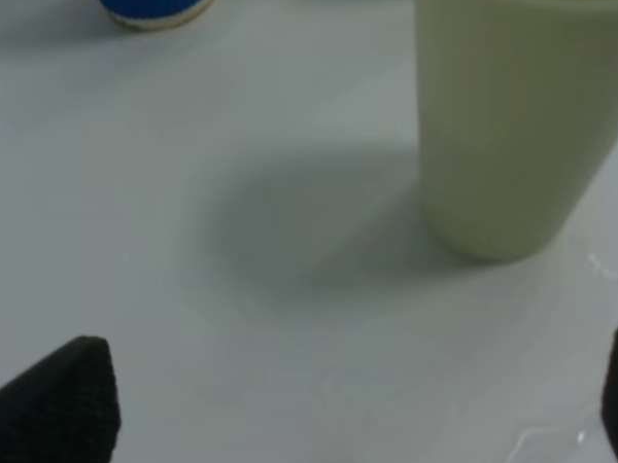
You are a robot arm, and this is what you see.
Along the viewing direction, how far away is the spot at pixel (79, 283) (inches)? 5.9 inches
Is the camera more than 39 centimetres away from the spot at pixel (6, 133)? Nope
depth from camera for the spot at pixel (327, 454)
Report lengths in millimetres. 119 millimetres
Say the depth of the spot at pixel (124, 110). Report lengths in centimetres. 18.0 centimetres
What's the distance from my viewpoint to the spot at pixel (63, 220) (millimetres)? 161 millimetres
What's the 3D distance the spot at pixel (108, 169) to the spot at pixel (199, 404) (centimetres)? 7.2 centimetres
